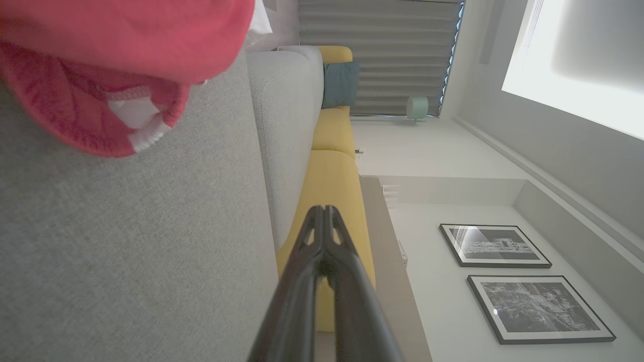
The range from the camera to pixel x=377, y=170 is 2.2 m.
Measured from the camera, pixel x=412, y=298 is 1.1 m away.
Checking pixel x=550, y=198 against the garment at x=100, y=61, the one with less depth is the garment at x=100, y=61.
The scene depth at pixel x=438, y=163 is 2.3 m.
